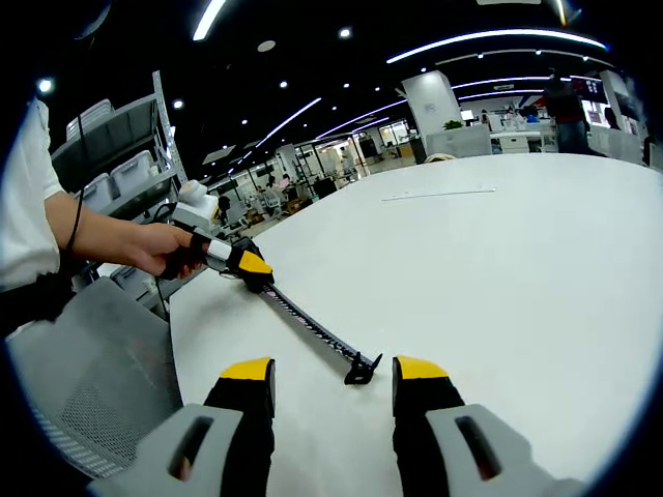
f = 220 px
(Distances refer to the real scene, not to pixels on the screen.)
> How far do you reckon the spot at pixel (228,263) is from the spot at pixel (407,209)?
The distance is about 35.4 cm.
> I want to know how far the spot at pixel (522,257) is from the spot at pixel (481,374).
roughly 14.8 cm
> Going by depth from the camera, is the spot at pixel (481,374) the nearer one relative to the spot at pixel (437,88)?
Yes
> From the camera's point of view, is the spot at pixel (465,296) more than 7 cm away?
Yes
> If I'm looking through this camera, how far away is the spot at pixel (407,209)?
The camera is 43.3 cm from the spot at pixel (407,209).
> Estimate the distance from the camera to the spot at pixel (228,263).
Maybe 29.3 cm.
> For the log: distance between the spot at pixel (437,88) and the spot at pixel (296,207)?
Approximately 443.0 cm.
